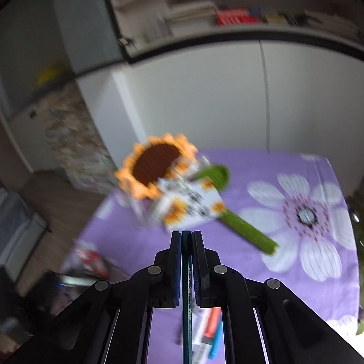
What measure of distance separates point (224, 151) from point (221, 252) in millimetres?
299

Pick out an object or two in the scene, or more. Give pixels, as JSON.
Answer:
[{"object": "dark green pencil", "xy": [187, 302]}]

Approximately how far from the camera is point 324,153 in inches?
20.45

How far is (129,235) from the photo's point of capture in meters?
0.329

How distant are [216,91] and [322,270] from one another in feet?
1.952

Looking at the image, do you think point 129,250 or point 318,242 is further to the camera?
point 129,250

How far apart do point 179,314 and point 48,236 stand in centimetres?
151.6

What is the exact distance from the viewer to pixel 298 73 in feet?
1.254

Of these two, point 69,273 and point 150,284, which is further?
point 69,273

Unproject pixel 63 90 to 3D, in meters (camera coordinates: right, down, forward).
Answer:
(-0.723, -0.572, 0.761)

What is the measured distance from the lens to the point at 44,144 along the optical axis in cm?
181.1

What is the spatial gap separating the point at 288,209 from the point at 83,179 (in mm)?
1519

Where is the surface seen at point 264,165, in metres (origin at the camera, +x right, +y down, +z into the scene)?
(0.201, -0.043, 0.387)

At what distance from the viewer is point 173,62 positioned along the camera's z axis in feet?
1.675

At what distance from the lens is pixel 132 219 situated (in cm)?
36.2

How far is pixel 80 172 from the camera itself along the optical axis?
130.0 centimetres

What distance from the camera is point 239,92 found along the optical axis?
0.517m

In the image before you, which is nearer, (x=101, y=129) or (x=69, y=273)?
(x=69, y=273)
